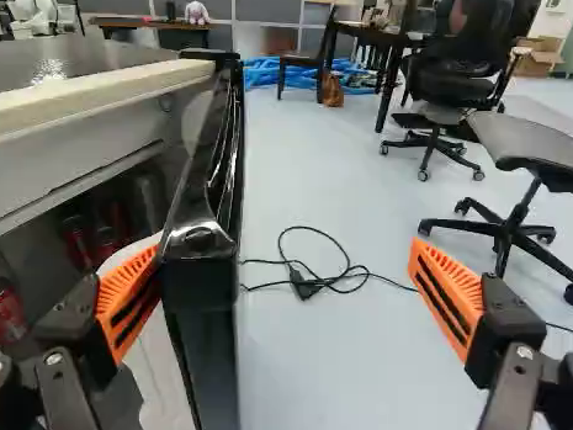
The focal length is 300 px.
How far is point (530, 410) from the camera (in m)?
0.09
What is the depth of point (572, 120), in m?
3.25
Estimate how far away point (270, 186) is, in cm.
168.9
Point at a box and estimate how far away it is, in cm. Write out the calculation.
Location: (535, 65)
Edge pixels: (539, 37), (539, 77)
Size in pixels = 77 − 37 = 40 px
True size ≈ 64.0 cm
Distance = focal length × true size ÷ size in pixels = 300 × 64.0 ÷ 40 = 480.0 cm
